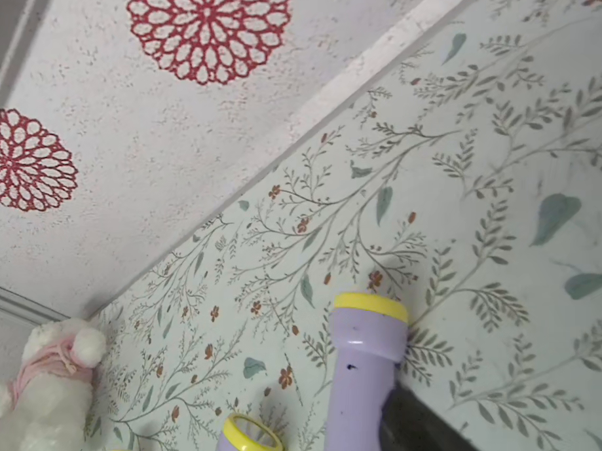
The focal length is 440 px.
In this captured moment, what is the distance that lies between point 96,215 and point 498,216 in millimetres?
552

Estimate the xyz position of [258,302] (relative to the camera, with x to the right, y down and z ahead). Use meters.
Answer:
(-0.047, 0.072, 0.463)

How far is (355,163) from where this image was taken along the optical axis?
43.9cm

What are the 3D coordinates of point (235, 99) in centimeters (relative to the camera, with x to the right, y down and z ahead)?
(-7.8, -14.2, 52.1)

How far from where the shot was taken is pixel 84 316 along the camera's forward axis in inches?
35.49

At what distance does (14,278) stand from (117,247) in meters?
0.268

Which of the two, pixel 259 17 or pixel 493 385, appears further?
pixel 259 17

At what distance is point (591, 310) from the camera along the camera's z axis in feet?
0.899

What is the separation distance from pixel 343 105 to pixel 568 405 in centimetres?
30.7

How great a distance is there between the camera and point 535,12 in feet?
1.197

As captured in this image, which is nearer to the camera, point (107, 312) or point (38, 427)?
point (38, 427)

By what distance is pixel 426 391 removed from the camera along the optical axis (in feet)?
1.027

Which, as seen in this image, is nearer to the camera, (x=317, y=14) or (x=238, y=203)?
(x=317, y=14)

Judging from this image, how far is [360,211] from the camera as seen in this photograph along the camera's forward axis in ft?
1.355

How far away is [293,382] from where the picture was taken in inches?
15.37

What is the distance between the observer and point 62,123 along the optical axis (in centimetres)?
51.7

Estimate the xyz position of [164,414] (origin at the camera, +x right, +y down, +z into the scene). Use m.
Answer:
(-0.159, 0.202, 0.508)

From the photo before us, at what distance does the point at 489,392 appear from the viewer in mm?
290

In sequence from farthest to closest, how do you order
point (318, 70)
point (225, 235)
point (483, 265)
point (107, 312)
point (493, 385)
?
1. point (107, 312)
2. point (225, 235)
3. point (318, 70)
4. point (483, 265)
5. point (493, 385)

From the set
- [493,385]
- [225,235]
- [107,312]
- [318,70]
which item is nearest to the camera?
[493,385]

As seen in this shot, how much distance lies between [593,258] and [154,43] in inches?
15.69

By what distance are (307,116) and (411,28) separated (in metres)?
0.131

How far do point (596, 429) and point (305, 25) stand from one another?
0.364 meters
